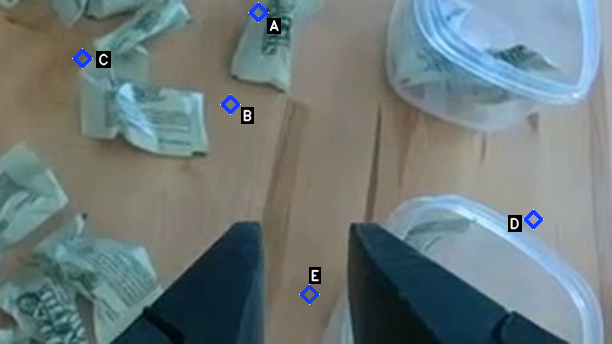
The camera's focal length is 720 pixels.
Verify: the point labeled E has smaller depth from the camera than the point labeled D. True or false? True
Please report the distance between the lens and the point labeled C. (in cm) About 27.9 cm
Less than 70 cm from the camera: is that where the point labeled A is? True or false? True
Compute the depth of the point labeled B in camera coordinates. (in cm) About 29.8 cm
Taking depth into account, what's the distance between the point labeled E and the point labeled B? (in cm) About 8.4 cm
